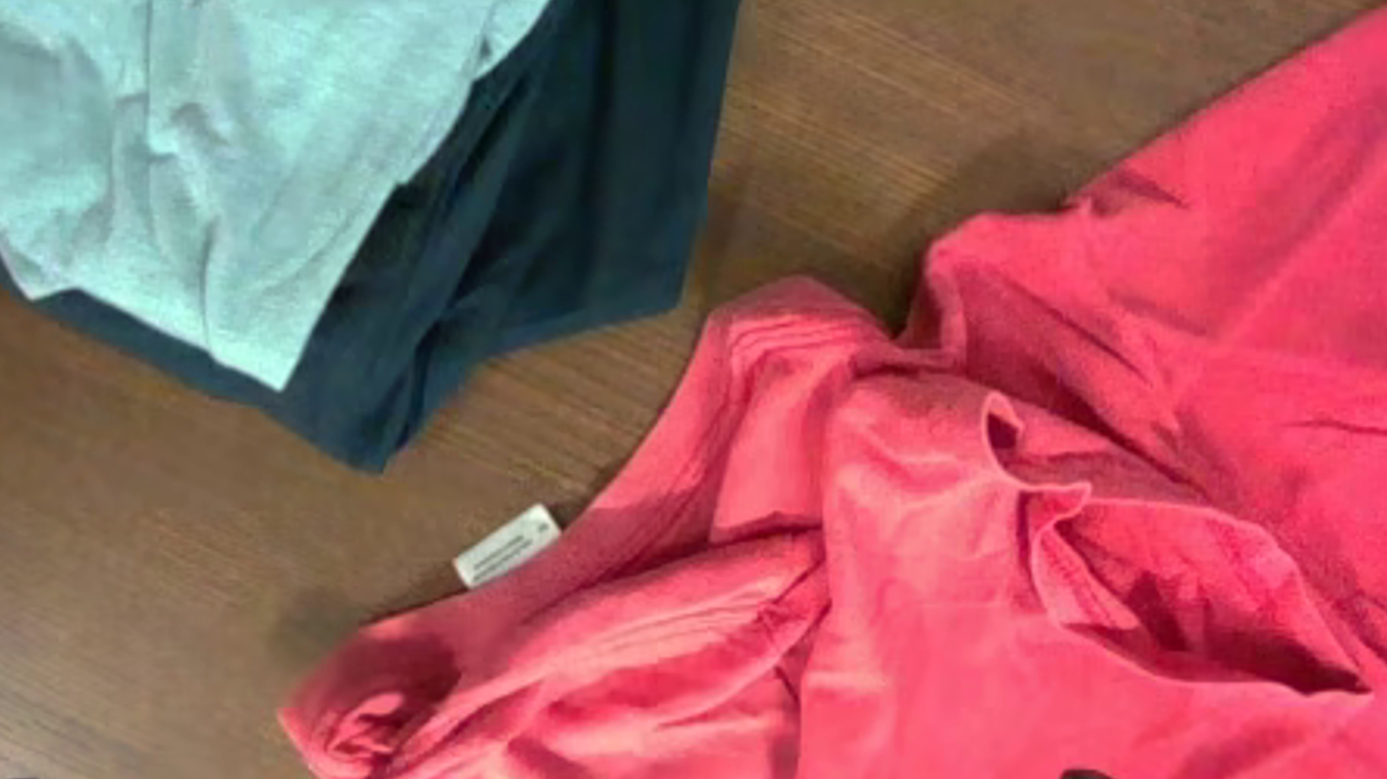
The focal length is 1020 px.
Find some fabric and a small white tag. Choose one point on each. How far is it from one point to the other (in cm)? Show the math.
Fabric: pixel (528, 247), depth ≈ 28.6 cm
Small white tag: pixel (506, 549), depth ≈ 31.3 cm
Offset in the image plane ≈ 8.8 cm
Depth offset = 31.3 - 28.6 = 2.7 cm
Total distance = sqrt(offset in the image plane^2 + depth offset^2) = sqrt(8.8^2 + 2.7^2) = 9.2 cm
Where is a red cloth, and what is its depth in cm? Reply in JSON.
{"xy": [1114, 531], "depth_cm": 29.8}
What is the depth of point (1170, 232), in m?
0.30
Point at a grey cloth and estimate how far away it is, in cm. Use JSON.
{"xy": [144, 82], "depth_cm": 23.9}
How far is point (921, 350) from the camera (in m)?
0.29
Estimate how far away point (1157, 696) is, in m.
0.30
